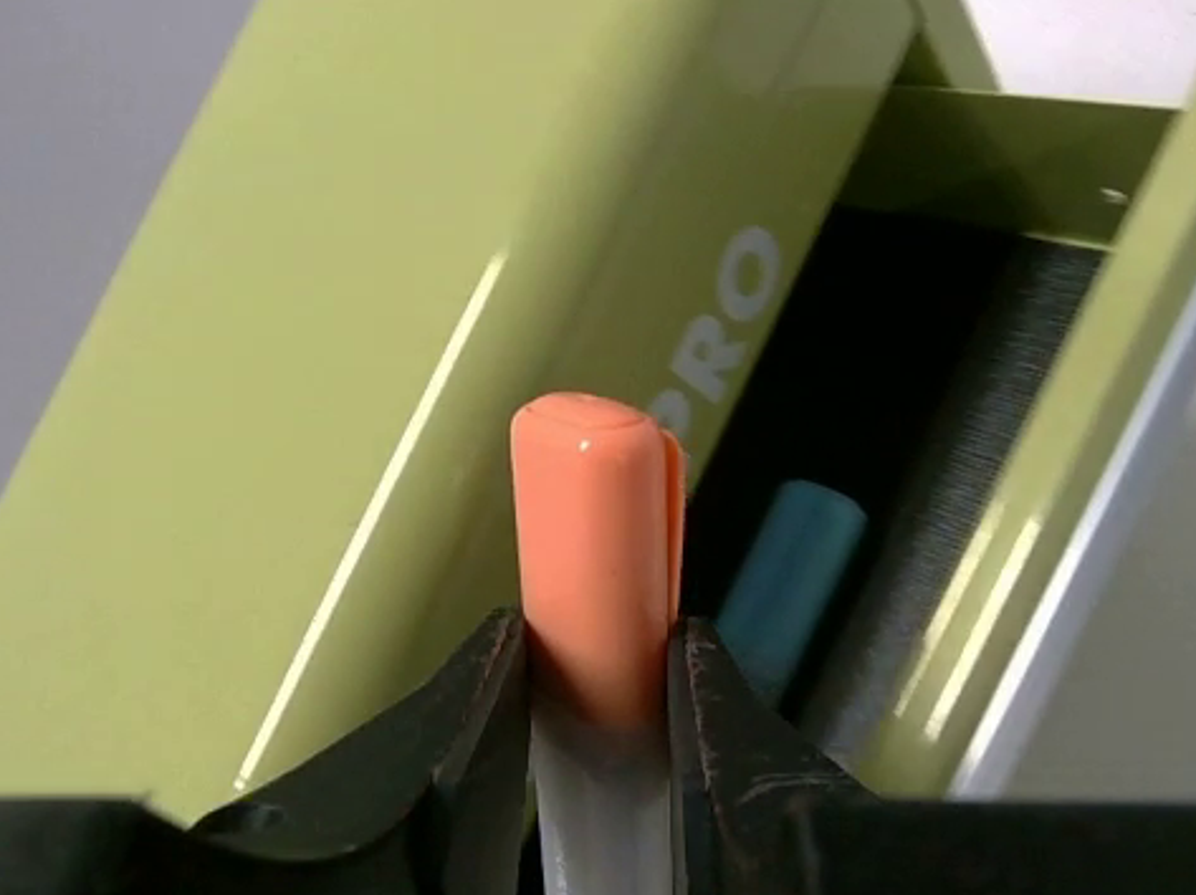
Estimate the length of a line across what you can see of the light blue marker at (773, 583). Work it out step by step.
True size ~ 2.2 cm
Endpoints: (741, 568), (825, 609)
Size in the image = sqrt((825 - 741)**2 + (609 - 568)**2) = 93 px
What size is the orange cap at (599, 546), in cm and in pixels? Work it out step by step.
True size ~ 4.4 cm
Endpoints: (599, 398), (599, 724)
Size in the image = 724 - 398 = 326 px
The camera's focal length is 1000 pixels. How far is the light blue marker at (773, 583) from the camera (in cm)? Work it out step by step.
Depth = focal length * true size / size in the image = 1000 * 2.2 / 93 = 23.7 cm
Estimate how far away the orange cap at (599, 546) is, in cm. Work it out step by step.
Depth = focal length * true size / size in the image = 1000 * 4.4 / 326 = 13.5 cm
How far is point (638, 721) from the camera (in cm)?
13.5
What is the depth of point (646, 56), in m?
0.159
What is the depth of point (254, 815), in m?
0.078
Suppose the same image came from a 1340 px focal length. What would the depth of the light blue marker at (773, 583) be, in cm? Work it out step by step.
Depth = focal length * true size / size in the image = 1340 * 2.2 / 93 = 31.7 cm
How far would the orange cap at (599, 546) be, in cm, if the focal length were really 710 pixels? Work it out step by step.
Depth = focal length * true size / size in the image = 710 * 4.4 / 326 = 9.6 cm
